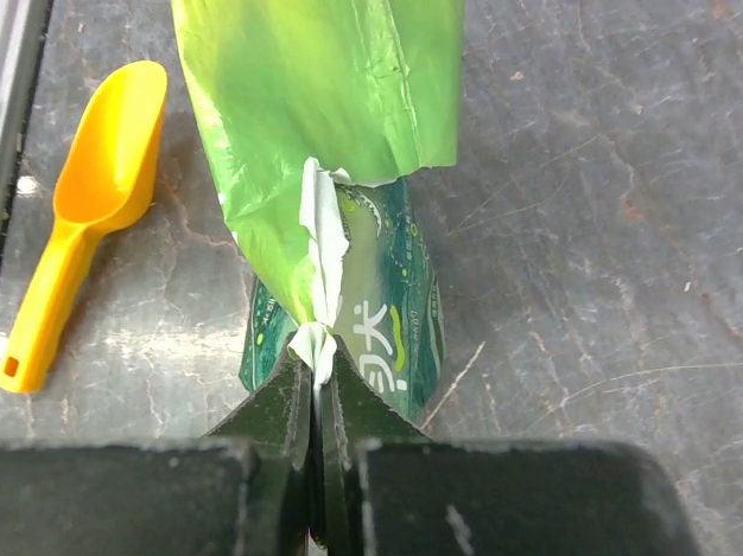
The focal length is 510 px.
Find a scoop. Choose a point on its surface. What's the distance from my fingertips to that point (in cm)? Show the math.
Where the fingertips would meet: pixel (317, 346), depth ≈ 14.9 cm
Scoop: pixel (105, 186), depth ≈ 34.0 cm
Forward = object depth − fingertip depth = 34.0 − 14.9 = 19.1 cm
Right of the fingertips ≈ -14.4 cm
Down from the fingertips ≈ -8.4 cm
Straight-line distance = √(forward² + right² + down²) = √(19.1² + (-14.4)² + (-8.4)²) = 25.4 cm
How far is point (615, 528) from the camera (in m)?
0.031
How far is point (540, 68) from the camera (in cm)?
37.5
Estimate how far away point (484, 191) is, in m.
0.350
